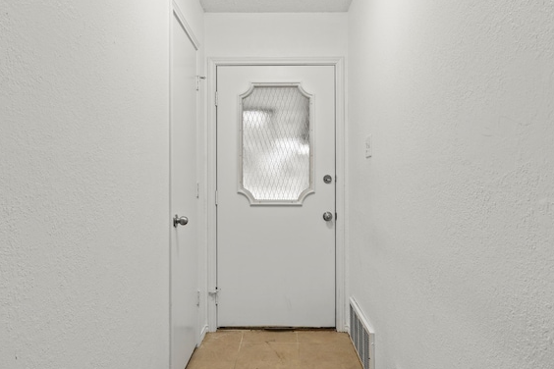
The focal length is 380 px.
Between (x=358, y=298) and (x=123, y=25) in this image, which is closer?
(x=123, y=25)

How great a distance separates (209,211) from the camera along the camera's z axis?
277 centimetres

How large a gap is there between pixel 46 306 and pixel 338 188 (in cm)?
215

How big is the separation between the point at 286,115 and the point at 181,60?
3.06 feet

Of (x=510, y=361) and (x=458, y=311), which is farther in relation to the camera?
(x=458, y=311)

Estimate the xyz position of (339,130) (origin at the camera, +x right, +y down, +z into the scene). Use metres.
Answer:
(0.46, -0.40, 2.77)

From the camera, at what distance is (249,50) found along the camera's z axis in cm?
278

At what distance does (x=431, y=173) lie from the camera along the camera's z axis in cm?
123

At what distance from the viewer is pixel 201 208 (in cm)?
270

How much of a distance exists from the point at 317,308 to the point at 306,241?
1.63 feet

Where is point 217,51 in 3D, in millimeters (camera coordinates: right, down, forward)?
(-437, -980, 2781)

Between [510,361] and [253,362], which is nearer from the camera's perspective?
[510,361]

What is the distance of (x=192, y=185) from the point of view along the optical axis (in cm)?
242

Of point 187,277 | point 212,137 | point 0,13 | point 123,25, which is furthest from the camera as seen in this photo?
point 212,137

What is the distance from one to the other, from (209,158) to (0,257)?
2.05m

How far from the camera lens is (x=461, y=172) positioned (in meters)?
1.02

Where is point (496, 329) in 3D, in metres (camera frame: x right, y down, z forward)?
(0.50, 0.33, 0.86)

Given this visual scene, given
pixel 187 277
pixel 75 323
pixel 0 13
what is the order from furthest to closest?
pixel 187 277, pixel 75 323, pixel 0 13

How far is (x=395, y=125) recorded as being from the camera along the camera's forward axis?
164cm

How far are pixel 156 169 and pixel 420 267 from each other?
116cm

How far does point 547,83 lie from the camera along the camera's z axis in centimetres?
68

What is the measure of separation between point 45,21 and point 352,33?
215 cm

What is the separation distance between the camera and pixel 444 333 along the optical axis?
1.14m
